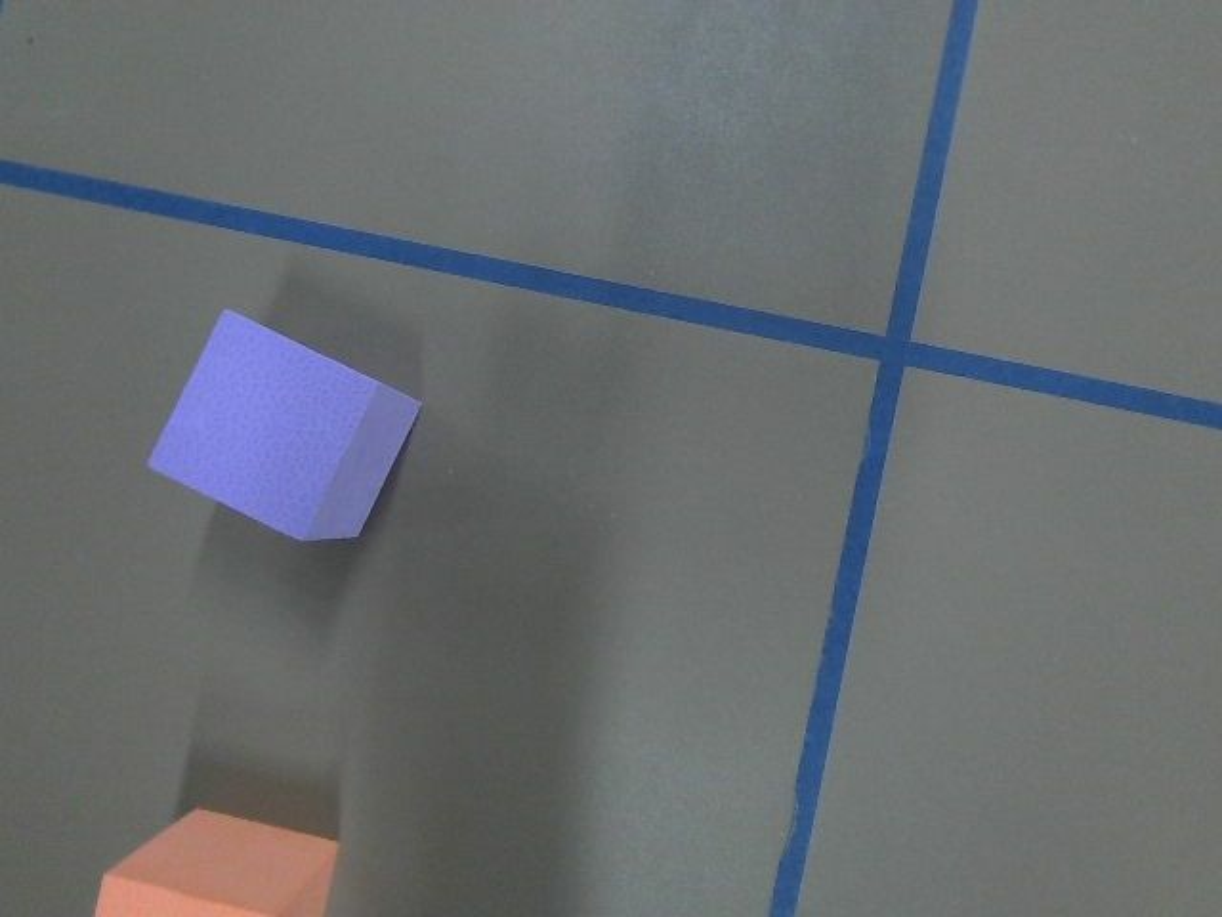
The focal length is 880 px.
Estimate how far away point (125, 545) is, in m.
0.363
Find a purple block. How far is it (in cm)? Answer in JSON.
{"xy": [277, 430], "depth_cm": 30.3}
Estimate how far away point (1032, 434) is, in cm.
35.7
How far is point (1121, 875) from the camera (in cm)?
34.8
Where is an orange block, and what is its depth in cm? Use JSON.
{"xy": [214, 864], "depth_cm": 31.8}
